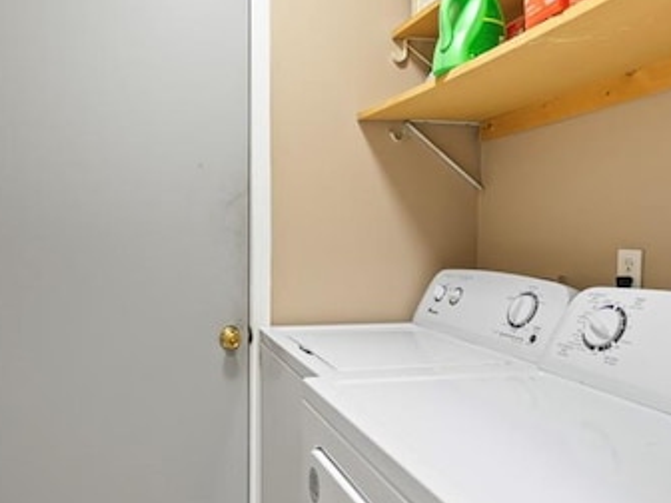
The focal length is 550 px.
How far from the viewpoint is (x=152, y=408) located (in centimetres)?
178

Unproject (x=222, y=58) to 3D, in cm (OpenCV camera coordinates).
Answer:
(-39, -65, 180)

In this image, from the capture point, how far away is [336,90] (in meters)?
1.97

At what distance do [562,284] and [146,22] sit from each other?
4.92ft

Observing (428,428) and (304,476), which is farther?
(304,476)

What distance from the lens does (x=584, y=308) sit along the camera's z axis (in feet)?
4.52

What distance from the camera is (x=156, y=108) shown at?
1.73 metres

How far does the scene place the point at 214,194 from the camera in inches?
71.6

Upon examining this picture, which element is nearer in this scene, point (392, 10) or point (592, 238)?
point (592, 238)

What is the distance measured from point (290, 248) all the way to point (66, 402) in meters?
0.90

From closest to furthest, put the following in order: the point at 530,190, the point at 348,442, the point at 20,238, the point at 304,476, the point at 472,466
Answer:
1. the point at 472,466
2. the point at 348,442
3. the point at 304,476
4. the point at 20,238
5. the point at 530,190

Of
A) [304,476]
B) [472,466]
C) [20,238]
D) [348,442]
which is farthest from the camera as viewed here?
[20,238]

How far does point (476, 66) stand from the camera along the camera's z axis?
1372mm

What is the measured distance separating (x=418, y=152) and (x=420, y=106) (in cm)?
31

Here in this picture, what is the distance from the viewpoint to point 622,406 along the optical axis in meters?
1.17

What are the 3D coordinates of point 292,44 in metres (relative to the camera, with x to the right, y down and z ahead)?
(-0.16, -0.72, 1.90)

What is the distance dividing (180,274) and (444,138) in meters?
1.09

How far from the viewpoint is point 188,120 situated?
1.77 metres

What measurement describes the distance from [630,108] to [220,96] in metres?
1.16

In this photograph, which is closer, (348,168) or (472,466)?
(472,466)

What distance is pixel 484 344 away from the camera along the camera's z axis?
1666mm

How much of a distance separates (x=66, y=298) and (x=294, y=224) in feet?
2.63

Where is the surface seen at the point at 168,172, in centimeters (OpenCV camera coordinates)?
(-56, -26, 176)
